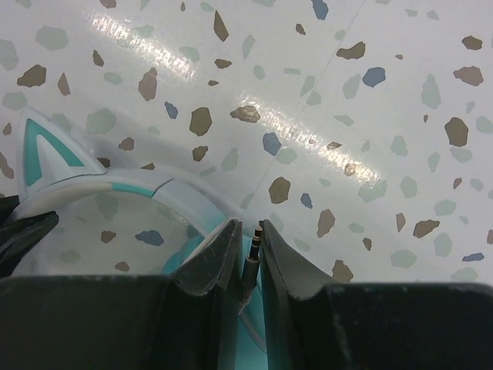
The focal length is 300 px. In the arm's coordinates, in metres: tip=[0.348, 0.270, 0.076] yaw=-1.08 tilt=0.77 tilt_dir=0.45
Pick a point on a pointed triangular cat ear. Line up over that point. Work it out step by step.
Pointed triangular cat ear: pixel (51, 157)
Where the gripper would land: (247, 205)
Error right in the image ≈ -0.103 m
Error up in the image ≈ 0.034 m
Image right, in the arm's axes = (cos(yaw), sin(yaw)) = (cos(-1.08), sin(-1.08)) = (0.471, -0.882)
Image up, in the arm's axes = (-sin(yaw), cos(yaw)) = (0.882, 0.471)
Move = error right * image right + error up * image up = -0.103 * (0.471, -0.882) + 0.034 * (0.882, 0.471) = (-0.019, 0.107) m
New position = tip + move = (0.348, 0.270) + (-0.019, 0.107) = (0.329, 0.377) m
Distance to move = sqrt((-0.019)^2 + 0.107^2) = 0.109 m
Lined up before the move (within 0.02 m)? 0.109 >= 0.02, so no
